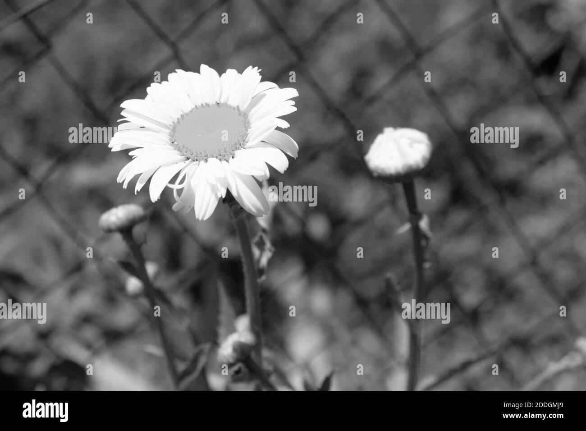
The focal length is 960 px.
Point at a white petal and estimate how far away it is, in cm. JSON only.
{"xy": [146, 165], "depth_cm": 31.9}
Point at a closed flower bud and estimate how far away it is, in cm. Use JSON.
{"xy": [398, 154], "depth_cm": 34.9}
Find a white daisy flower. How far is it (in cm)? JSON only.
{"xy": [207, 138], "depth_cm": 32.6}
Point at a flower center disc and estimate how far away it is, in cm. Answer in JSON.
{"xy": [210, 132], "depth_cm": 32.8}
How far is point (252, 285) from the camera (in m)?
0.36
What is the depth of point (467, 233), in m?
0.57
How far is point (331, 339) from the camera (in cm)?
52.3
